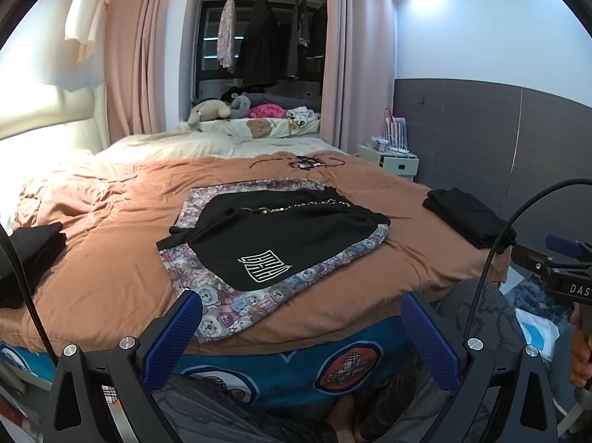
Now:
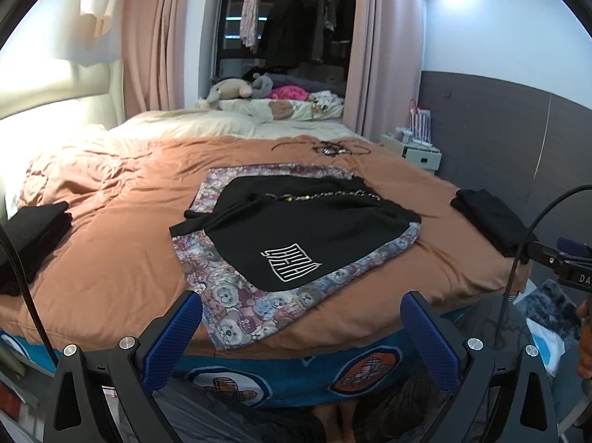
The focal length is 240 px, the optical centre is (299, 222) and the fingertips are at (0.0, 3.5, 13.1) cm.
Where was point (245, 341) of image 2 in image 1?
[224, 333]
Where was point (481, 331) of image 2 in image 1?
[456, 315]
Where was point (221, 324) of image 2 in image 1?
[202, 319]
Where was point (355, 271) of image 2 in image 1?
[322, 269]
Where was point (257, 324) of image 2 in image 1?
[234, 319]
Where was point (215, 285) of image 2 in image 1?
[197, 287]
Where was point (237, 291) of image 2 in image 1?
[216, 291]
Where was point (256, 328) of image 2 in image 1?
[233, 322]
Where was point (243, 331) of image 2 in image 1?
[222, 325]
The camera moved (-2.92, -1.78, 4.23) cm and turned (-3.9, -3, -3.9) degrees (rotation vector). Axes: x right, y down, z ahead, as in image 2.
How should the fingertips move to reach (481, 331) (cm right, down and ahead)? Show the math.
Match in image 1: (456, 315)
Lens distortion: too large to triangulate
Estimated depth ~ 20.5 cm
Right of the camera ~ 22.3 cm
Down from the camera ~ 13.3 cm
Offset = (right, down, depth) - fingertips = (22.3, 13.3, 20.5) - (0.0, 3.5, 13.1) = (22.3, 9.8, 7.4) cm
Would closing now pinch that exact spot? no
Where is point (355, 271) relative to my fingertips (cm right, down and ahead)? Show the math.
Match in image 1: (322, 269)
Lens distortion: too large to triangulate
Estimated depth ~ 35.0 cm
Right of the camera ~ 8.5 cm
Down from the camera ~ 7.4 cm
Offset = (right, down, depth) - fingertips = (8.5, 7.4, 35.0) - (0.0, 3.5, 13.1) = (8.5, 3.9, 21.9) cm
Would closing now pinch that exact spot? no
